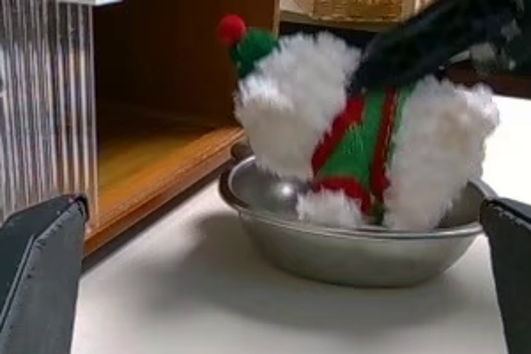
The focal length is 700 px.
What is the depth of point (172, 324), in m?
0.30
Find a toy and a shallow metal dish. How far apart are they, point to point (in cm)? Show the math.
Toy: pixel (388, 156), depth ≈ 34.5 cm
Shallow metal dish: pixel (372, 257), depth ≈ 33.1 cm
Gap in the image plane ≈ 5.0 cm
Depth gap = 34.5 - 33.1 = 1.4 cm
Straight-line distance = √(gap in the image plane² + depth gap²) = √(5.0² + 1.4²) = 5.2 cm
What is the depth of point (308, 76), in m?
0.35
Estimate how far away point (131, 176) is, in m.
0.41
